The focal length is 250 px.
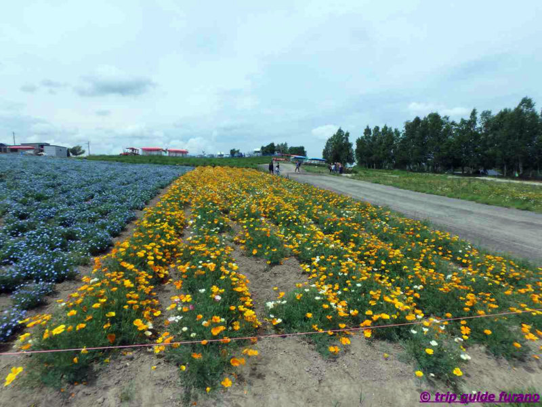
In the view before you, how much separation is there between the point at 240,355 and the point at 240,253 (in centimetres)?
343

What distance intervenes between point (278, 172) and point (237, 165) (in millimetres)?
11431

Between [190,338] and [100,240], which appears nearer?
[190,338]

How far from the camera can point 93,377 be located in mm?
2633

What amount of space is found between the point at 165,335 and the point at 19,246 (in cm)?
430

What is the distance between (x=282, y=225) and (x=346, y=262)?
11.4 feet

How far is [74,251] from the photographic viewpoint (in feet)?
17.9

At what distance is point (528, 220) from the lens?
10.7m

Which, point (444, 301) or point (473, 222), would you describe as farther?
point (473, 222)

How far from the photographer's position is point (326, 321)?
3652 mm

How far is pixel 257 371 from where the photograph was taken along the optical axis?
293 centimetres

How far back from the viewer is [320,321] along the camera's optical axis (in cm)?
366

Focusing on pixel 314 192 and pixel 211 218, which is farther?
pixel 314 192

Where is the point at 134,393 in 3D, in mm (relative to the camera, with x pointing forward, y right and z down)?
(2539, -1378, 1911)

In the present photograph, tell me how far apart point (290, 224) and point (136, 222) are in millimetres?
4655

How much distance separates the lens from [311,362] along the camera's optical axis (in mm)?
3104

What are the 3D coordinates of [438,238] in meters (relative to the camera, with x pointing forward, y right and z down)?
(7.19, 4.79, 1.00)

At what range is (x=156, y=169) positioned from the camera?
25.1 m

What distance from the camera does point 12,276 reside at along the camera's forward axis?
4.11m

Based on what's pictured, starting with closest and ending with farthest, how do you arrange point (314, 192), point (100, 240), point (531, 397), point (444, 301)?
1. point (531, 397)
2. point (444, 301)
3. point (100, 240)
4. point (314, 192)

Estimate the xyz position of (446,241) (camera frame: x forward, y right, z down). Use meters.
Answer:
(7.04, 4.92, 1.07)

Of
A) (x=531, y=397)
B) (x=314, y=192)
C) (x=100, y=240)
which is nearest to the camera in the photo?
(x=531, y=397)

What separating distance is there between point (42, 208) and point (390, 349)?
963 centimetres
